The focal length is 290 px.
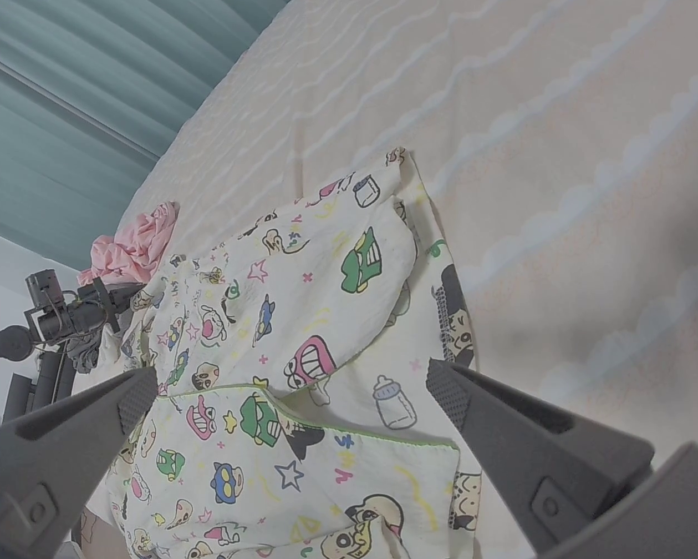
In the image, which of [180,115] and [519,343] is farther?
[180,115]

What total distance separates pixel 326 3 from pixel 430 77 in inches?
19.88

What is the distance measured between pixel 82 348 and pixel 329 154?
0.954 m

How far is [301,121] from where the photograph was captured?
35.9cm

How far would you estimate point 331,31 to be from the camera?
1.340ft

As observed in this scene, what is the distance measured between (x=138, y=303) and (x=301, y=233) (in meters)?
0.375

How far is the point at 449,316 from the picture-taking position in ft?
0.589

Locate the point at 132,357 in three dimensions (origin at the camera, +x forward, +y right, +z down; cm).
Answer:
(41.2, -36.9, 15.5)

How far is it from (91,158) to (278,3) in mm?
1463

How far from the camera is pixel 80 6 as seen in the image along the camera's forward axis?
0.555 metres

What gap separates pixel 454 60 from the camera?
224mm

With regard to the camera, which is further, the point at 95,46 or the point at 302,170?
the point at 95,46

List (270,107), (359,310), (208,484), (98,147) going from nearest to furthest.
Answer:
(359,310) → (208,484) → (270,107) → (98,147)

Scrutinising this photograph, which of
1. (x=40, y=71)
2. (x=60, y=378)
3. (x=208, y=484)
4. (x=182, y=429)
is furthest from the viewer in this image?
(x=60, y=378)

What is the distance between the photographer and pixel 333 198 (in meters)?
0.246

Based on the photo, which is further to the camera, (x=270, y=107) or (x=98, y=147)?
(x=98, y=147)

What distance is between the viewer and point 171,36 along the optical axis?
0.889m

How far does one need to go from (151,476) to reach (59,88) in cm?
187.5

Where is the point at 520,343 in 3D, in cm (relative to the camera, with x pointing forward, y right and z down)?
(15.1, 9.4, 3.7)

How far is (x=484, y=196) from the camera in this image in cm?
18.4

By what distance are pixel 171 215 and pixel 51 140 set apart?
5.092 ft

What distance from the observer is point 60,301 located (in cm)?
33.0

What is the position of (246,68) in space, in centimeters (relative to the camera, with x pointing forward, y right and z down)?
(71.3, -30.1, -66.6)
